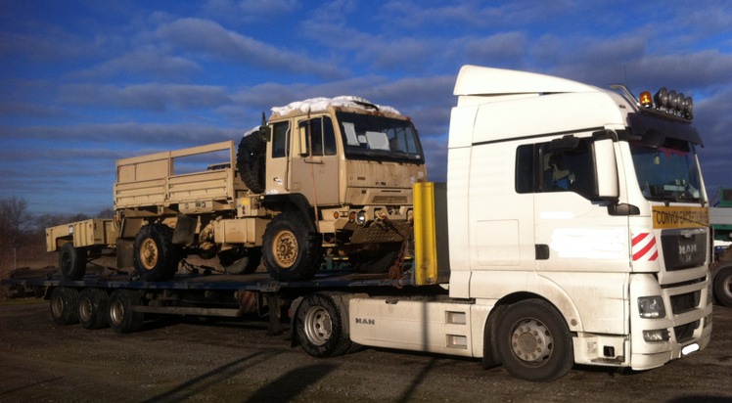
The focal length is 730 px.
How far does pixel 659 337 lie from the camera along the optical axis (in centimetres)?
729

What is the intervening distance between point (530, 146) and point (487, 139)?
22.3 inches

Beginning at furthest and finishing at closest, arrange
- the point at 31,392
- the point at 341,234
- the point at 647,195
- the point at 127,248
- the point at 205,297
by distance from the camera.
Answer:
the point at 127,248 → the point at 205,297 → the point at 341,234 → the point at 31,392 → the point at 647,195

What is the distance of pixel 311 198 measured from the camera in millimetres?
11204

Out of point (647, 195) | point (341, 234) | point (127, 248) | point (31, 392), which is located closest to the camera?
point (647, 195)

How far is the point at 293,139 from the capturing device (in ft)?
37.9

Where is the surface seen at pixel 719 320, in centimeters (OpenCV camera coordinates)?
(649, 218, 1339)

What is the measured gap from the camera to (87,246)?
16.5 meters

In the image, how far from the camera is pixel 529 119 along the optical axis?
822cm

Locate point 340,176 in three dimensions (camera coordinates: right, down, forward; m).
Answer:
(-0.39, -0.37, 10.89)

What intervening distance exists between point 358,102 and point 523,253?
4575 millimetres

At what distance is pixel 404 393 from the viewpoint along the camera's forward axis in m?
8.06

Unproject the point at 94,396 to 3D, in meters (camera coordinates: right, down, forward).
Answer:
(-3.19, 2.29, 8.58)

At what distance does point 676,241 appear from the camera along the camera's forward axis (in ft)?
25.1

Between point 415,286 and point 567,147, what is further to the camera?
point 415,286

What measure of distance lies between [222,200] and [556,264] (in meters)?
7.17

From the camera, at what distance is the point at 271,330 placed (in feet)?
37.6

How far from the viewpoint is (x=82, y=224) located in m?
16.3

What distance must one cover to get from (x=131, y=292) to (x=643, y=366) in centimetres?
1057

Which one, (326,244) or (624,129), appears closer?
(624,129)

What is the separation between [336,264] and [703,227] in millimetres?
11154

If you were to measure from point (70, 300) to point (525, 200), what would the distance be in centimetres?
1213

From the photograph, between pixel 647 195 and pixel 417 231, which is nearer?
pixel 647 195
